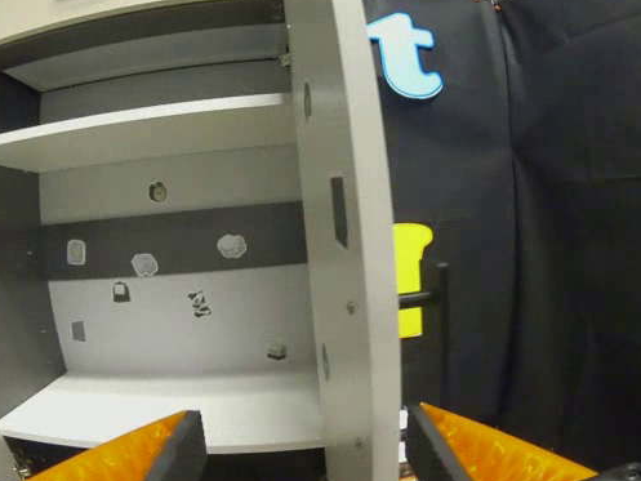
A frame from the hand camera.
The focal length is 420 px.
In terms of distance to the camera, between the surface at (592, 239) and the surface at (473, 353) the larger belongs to the surface at (473, 353).
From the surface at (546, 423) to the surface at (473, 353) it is 31.3 cm.
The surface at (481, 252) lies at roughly 100.5 cm from the camera.
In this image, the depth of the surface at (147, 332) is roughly 69.3 cm.
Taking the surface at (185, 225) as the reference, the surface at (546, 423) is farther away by 18.1 cm.
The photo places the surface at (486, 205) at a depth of 100.5 cm.
